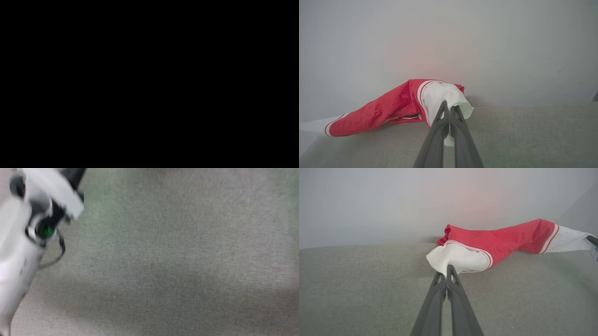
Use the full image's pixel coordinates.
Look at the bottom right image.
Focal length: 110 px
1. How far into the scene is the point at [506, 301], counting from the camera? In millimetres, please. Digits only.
232
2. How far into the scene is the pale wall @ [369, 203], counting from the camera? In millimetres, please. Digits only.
315
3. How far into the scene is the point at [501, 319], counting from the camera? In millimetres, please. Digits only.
205
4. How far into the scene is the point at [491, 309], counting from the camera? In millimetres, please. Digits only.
213
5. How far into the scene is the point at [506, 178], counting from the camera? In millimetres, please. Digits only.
333
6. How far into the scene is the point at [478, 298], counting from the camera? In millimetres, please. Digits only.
221
